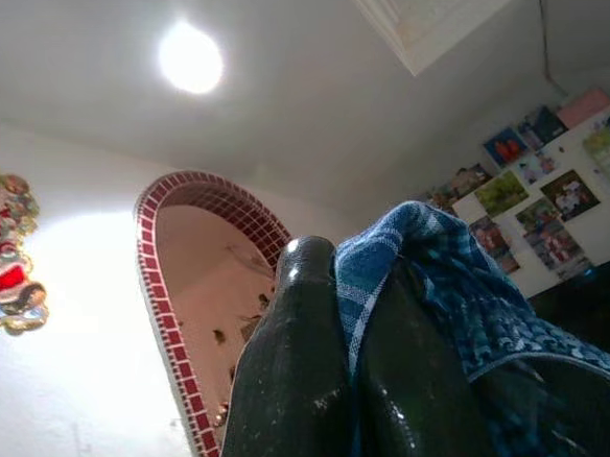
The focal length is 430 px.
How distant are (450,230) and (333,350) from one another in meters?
0.049

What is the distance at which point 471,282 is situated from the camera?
94 millimetres

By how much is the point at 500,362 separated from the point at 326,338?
45 mm

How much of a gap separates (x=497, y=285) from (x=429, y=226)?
0.81 inches

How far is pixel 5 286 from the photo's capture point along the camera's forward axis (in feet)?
3.356

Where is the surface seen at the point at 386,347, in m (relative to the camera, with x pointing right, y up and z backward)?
(0.012, -0.017, -0.060)

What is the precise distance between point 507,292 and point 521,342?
0.040 ft

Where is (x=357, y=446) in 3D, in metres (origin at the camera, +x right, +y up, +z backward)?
(0.007, -0.029, -0.057)

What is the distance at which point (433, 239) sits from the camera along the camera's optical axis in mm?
95

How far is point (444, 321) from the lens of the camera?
0.085 metres

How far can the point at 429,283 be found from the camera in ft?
0.276

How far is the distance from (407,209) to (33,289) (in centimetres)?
121.6

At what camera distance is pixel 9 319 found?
0.985m

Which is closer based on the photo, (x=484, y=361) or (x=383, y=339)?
(x=383, y=339)

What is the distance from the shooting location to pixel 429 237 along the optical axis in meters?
0.094

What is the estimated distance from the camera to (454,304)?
92 millimetres

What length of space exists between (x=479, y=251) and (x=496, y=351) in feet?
0.072

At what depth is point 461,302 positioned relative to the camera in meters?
0.093

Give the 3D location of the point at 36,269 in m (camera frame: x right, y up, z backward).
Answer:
(-0.702, -0.108, -1.105)
